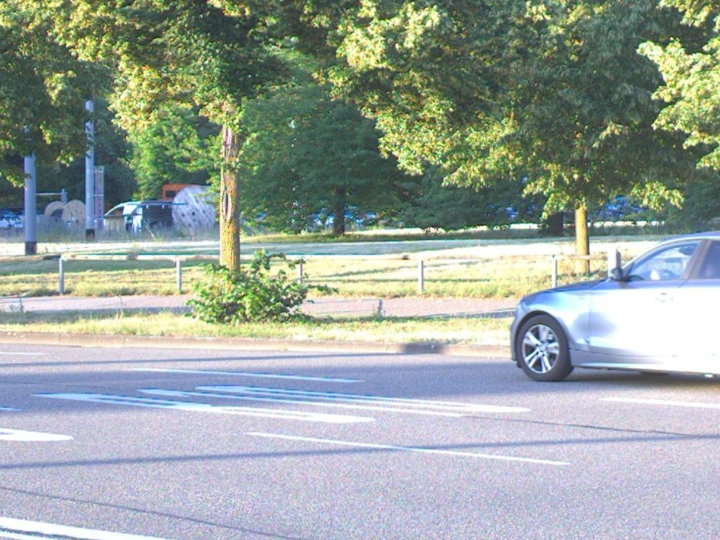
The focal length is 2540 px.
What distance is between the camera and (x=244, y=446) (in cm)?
1663

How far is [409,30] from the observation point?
3195 cm

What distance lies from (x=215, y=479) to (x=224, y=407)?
18.4 ft

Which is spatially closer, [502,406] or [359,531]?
[359,531]

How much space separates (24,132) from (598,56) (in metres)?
11.7

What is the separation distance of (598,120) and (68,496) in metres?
25.8

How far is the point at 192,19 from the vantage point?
34.1 metres

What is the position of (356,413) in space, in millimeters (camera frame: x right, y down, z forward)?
(-23, 1093, 19508)

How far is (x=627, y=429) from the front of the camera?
1827 centimetres

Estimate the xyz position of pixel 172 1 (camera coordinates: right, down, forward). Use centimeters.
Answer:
(-244, -348, 3312)

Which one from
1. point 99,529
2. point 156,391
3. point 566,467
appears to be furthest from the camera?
point 156,391

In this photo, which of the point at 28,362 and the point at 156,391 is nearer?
the point at 156,391

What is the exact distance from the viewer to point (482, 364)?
26.1 m

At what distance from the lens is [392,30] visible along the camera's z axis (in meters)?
31.8

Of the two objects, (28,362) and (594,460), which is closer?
(594,460)

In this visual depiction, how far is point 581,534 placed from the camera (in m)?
12.2

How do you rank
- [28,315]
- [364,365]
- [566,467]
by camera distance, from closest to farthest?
[566,467] → [364,365] → [28,315]

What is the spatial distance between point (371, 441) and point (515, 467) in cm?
196

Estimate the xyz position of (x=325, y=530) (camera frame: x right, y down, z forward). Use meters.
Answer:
(-0.17, 1.24, 12.22)

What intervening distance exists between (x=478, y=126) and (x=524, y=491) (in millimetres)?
20571

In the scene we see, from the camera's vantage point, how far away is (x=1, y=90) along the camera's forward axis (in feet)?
145

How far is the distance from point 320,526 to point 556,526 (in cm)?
116

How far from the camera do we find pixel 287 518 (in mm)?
12627
